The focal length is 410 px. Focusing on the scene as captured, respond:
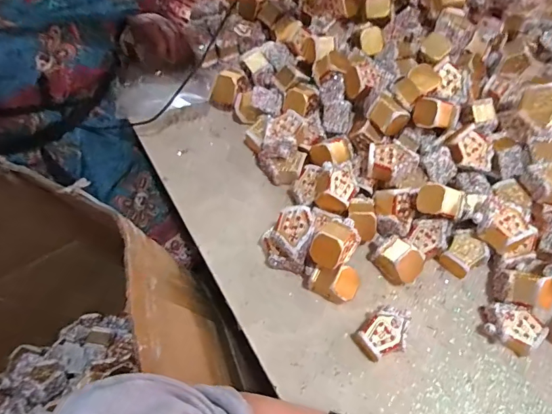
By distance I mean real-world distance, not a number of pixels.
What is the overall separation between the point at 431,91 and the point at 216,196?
42.4cm

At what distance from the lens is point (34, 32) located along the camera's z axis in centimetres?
71.5

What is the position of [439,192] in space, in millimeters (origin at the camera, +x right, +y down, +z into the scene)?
(252, -22, 602)

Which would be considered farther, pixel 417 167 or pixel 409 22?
pixel 409 22

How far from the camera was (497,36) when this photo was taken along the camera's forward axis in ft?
2.649

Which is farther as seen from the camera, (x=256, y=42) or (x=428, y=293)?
(x=256, y=42)

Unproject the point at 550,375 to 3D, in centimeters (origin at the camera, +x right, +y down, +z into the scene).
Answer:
(40.7, 24.9, 53.6)

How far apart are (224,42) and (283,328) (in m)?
0.600

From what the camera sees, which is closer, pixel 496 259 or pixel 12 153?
pixel 496 259

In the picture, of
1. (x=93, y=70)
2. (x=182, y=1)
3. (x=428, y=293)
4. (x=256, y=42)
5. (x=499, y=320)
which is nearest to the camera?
(x=499, y=320)

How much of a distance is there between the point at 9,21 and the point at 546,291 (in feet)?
2.856

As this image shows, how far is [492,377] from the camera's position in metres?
0.550

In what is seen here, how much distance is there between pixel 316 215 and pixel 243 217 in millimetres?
149

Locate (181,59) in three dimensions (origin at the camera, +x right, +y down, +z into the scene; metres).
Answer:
(-0.189, -0.304, 0.936)

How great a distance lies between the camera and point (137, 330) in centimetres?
48.7

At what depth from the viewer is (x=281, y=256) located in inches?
25.55

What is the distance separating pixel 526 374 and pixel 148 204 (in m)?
0.794

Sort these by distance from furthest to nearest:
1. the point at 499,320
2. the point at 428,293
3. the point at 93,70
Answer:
the point at 93,70 → the point at 428,293 → the point at 499,320

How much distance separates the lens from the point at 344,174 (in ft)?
2.208

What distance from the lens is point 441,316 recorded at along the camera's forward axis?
606 millimetres

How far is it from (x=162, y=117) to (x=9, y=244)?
430mm

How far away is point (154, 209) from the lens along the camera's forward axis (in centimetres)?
94.8

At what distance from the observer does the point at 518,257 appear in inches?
23.15
